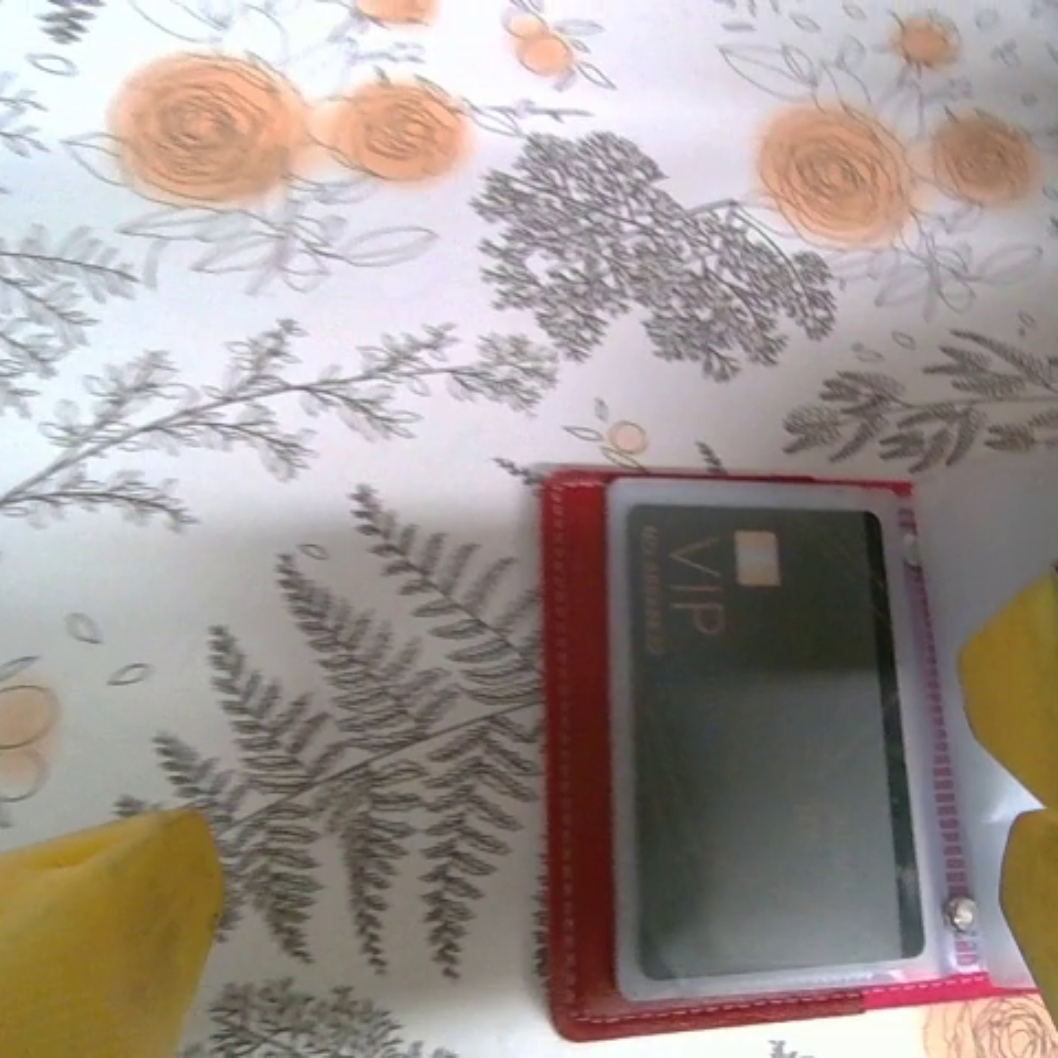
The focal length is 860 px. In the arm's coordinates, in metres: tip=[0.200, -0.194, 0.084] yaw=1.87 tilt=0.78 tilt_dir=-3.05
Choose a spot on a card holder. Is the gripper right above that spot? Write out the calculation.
Card holder: pixel (598, 1003)
Going straight down, the gripper lands at: (571, 829)
Gap right in the picture ≈ 0.006 m
Gap up in the picture ≈ -0.029 m
Picture right, in the arm's axes = (cos(yaw), sin(yaw)) = (cos(1.87), sin(1.87)) = (-0.295, 0.956)
Picture up, in the arm's axes = (-sin(yaw), cos(yaw)) = (-0.956, -0.295)
Move = gap right · picture right + gap up · picture up = 0.006 · (-0.295, 0.956) + (-0.029) · (-0.956, -0.295) = (0.026, 0.014) m
Target = tip + move = (0.200, -0.194) + (0.026, 0.014) = (0.226, -0.180) m
Length of the move = √(0.026² + 0.014²) = 0.030 m
Lined up (within 0.02 m)? 0.030 ≥ 0.02, so no
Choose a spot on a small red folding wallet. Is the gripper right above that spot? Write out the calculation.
Small red folding wallet: pixel (754, 838)
Going straight down, the gripper lands at: (571, 829)
Gap right in the picture ≈ 0.034 m
Gap up in the picture ≈ -0.002 m
Picture right, in the arm's axes = (cos(yaw), sin(yaw)) = (cos(1.87), sin(1.87)) = (-0.295, 0.956)
Picture up, in the arm's axes = (-sin(yaw), cos(yaw)) = (-0.956, -0.295)
Move = gap right · picture right + gap up · picture up = 0.034 · (-0.295, 0.956) + (-0.002) · (-0.956, -0.295) = (-0.008, 0.033) m
Target = tip + move = (0.200, -0.194) + (-0.008, 0.033) = (0.192, -0.161) m
Length of the move = √((-0.008)² + 0.033²) = 0.034 m
Lined up (within 0.02 m)? 0.034 ≥ 0.02, so no
